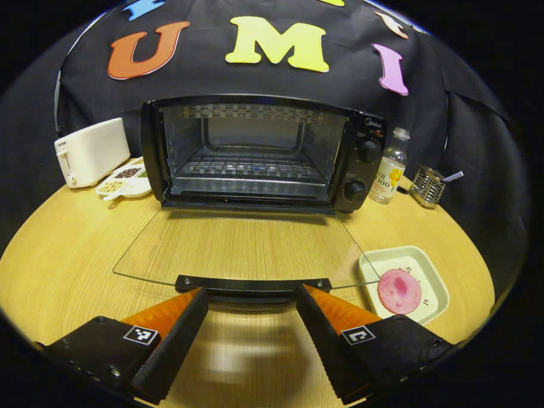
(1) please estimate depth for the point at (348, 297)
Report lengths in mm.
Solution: 177 mm
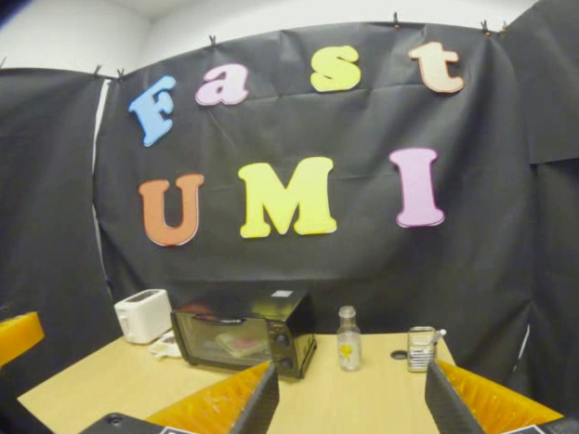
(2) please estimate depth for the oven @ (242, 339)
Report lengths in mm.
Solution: 693 mm
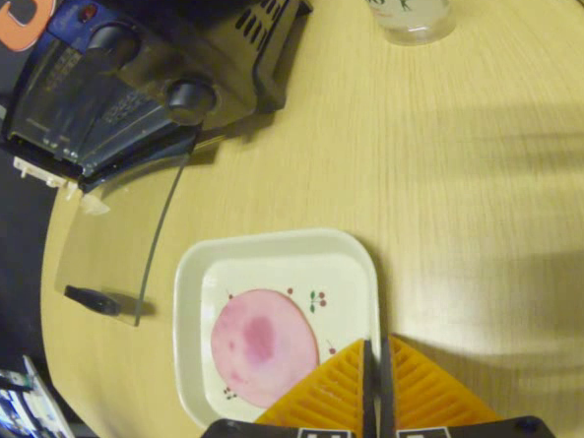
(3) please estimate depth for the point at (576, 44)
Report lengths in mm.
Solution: 122 mm
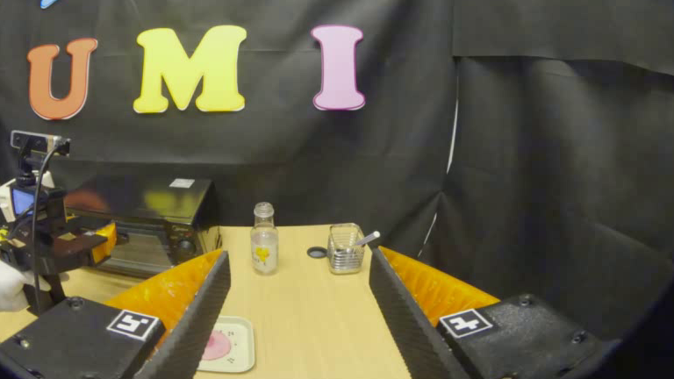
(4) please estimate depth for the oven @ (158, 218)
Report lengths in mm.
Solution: 436 mm
